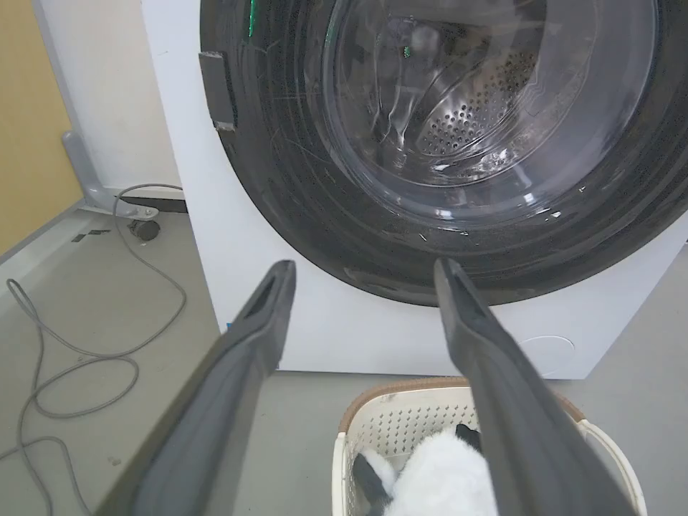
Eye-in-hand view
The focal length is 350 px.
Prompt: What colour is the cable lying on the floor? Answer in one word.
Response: Grey

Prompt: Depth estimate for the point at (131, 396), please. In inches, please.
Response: 23.7 inches.

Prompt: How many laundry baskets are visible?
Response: One

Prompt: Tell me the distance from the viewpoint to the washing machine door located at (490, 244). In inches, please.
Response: 15.8 inches.

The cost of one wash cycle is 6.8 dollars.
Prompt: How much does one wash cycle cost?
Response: 6.8 dollars

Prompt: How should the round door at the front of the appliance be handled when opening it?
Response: Pull gently from its edge

